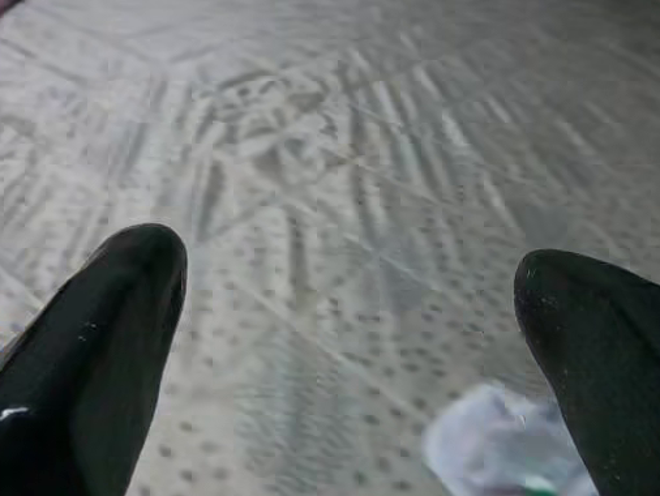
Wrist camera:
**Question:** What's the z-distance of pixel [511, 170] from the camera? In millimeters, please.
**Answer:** Around 527 mm.

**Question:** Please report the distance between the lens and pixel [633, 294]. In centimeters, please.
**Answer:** 7.5 cm from the camera.

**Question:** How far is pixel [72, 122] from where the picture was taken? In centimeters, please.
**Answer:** 50.2 cm.

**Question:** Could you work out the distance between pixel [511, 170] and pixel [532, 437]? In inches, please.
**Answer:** About 12.4 in apart.

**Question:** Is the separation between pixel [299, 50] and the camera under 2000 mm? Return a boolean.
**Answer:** true

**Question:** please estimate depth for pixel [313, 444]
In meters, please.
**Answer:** Roughly 0.290 m.

